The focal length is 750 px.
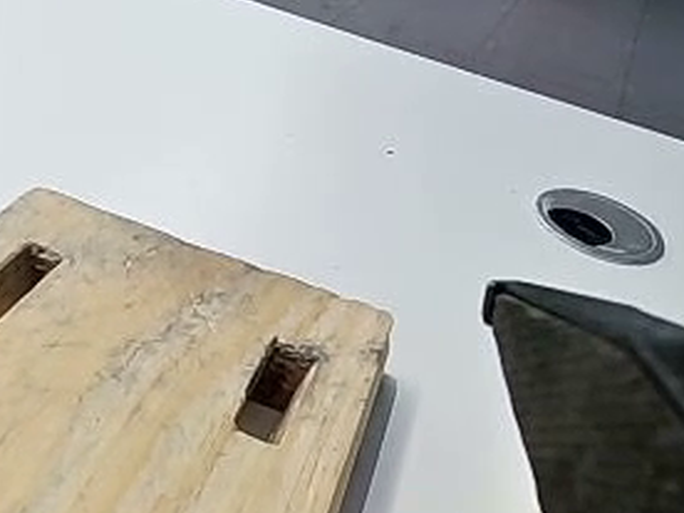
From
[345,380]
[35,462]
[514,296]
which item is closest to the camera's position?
[514,296]

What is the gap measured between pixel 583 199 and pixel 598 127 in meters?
0.091

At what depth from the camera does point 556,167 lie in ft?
1.346

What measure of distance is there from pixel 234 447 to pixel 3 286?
0.091 m

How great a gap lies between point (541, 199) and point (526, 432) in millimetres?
297

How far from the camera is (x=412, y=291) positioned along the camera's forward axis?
299 mm

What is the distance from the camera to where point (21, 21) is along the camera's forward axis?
41.6cm

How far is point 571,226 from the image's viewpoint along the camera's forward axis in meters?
0.364

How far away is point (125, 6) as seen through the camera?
1.525 feet

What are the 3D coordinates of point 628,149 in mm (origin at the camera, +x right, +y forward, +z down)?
(157, 447, -59)

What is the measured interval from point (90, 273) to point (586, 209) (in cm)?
24.9

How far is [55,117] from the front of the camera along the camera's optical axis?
13.52 inches

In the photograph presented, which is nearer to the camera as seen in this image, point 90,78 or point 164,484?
point 164,484

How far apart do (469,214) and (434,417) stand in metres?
0.128

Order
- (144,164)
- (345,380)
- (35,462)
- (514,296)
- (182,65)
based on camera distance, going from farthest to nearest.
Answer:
(182,65) → (144,164) → (345,380) → (35,462) → (514,296)

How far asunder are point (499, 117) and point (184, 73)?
7.06 inches

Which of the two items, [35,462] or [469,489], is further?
[469,489]

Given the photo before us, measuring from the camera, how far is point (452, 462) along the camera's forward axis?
0.236m

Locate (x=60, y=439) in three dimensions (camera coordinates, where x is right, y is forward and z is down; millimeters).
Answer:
(-69, 177, 45)

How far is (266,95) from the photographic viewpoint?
40.6 centimetres

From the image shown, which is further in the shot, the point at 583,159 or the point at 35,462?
the point at 583,159

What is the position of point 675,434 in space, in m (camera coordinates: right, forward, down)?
(0.027, 0.067, 0.015)

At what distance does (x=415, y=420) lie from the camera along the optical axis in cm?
24.7
